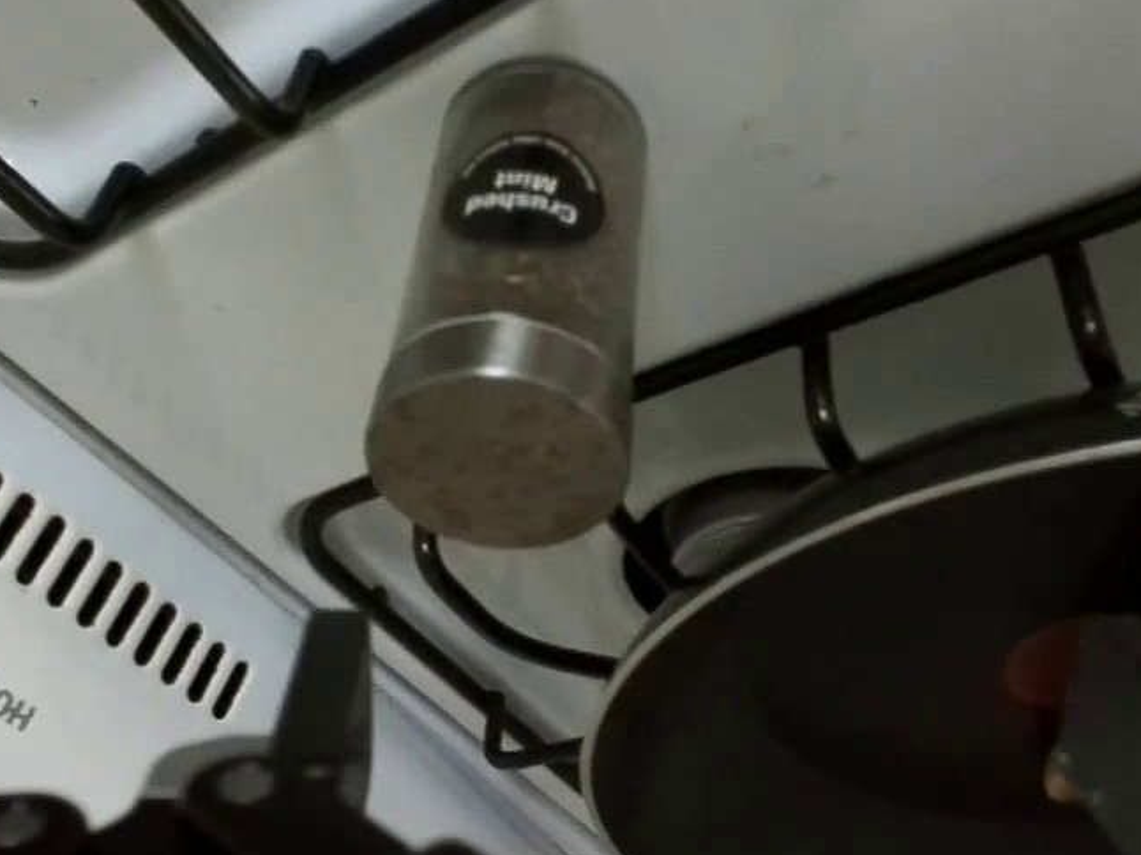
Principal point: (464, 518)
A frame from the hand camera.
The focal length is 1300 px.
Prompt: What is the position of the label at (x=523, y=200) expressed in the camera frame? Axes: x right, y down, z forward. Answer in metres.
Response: (0.010, -0.055, 0.225)

